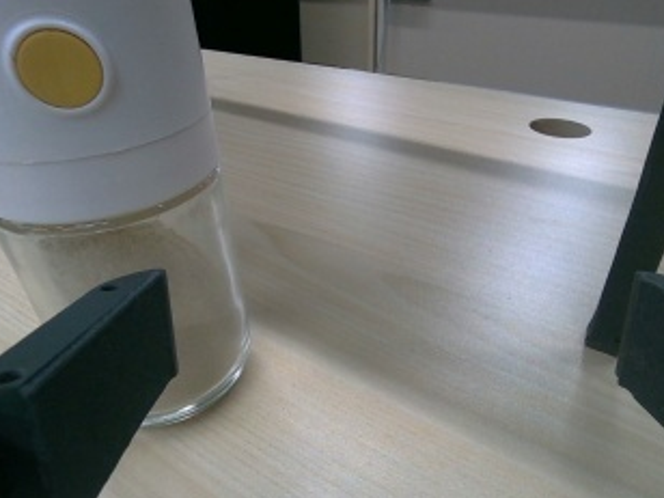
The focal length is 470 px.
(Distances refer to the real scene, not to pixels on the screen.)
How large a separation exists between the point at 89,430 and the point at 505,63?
1.666 metres

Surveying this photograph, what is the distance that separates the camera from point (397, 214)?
31.9 centimetres

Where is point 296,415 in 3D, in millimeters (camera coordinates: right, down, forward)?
(-14, 67, 189)

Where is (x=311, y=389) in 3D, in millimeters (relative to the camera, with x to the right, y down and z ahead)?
(-8, 60, 200)

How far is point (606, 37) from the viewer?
1306 mm

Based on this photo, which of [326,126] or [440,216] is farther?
[326,126]

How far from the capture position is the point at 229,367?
18.6 centimetres

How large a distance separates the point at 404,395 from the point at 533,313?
8.6 centimetres

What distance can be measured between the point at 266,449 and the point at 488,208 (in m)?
0.224

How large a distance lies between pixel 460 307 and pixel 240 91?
43.9cm

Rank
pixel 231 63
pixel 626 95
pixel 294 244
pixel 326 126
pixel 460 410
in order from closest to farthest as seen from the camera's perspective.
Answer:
pixel 460 410, pixel 294 244, pixel 326 126, pixel 231 63, pixel 626 95

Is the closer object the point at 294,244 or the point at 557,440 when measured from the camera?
the point at 557,440

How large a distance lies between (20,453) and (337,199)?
0.947 feet

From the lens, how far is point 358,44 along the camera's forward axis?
1.753 m

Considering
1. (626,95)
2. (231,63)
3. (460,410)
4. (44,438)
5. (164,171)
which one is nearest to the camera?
(44,438)

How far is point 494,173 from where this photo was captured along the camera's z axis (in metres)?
0.368

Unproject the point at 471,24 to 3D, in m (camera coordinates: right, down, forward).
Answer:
(0.451, -0.726, 1.497)

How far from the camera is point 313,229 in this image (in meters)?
0.306

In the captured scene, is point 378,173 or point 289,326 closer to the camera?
point 289,326

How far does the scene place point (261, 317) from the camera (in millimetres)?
238

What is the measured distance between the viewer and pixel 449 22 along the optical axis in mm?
1533

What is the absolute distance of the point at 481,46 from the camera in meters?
1.511

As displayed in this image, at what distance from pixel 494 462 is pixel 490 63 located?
158.7cm
